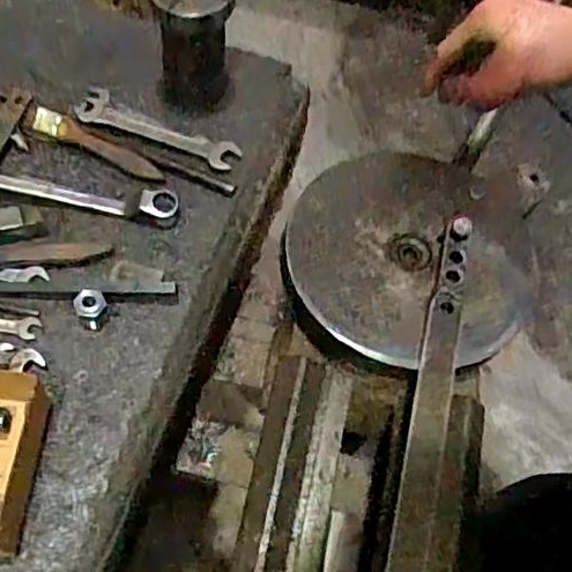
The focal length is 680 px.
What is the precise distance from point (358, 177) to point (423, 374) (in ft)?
0.576

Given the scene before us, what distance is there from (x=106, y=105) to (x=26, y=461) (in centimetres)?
32.2

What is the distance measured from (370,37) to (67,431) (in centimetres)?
159.9

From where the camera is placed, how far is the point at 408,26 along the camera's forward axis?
175.7cm

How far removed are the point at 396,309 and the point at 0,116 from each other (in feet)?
1.222

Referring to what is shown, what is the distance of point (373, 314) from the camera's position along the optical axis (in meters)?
0.496

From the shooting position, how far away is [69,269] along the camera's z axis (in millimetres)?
521

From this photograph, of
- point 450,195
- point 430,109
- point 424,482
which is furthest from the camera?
point 430,109

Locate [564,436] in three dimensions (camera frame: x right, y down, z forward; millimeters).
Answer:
(575, 320, 1477)

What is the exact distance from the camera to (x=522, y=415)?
1.492 meters

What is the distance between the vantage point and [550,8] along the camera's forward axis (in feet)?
1.672

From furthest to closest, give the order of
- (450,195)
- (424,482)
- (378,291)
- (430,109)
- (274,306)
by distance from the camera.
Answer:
(430,109) > (274,306) > (450,195) > (378,291) > (424,482)

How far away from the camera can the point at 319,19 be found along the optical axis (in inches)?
78.51

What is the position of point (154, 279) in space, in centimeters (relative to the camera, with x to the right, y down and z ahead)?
(-10.1, -0.4, 51.0)

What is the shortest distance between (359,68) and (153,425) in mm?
1554

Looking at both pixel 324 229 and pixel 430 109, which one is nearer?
pixel 324 229

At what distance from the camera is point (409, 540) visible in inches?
16.67

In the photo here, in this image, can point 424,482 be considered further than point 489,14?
No

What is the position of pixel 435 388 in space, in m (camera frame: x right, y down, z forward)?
(0.099, 0.071, 0.469)

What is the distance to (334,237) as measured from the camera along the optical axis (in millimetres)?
529

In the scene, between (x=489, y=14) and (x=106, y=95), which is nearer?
(x=489, y=14)

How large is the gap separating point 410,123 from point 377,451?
1.369m

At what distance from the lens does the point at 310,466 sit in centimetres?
46.9
